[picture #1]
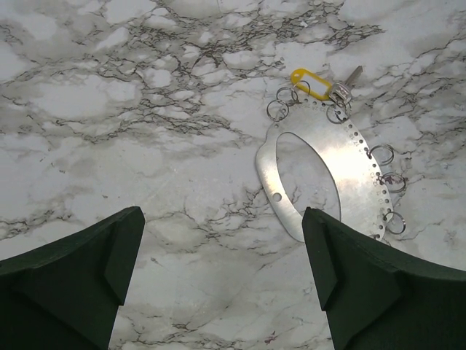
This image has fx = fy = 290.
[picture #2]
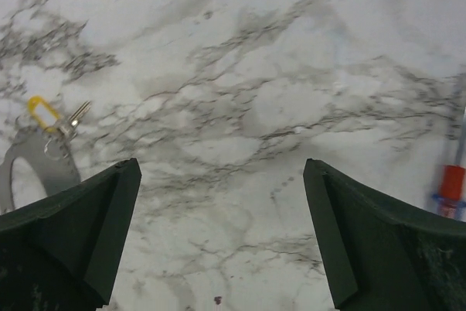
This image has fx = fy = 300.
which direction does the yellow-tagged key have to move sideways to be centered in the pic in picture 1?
left
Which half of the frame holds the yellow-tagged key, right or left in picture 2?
left
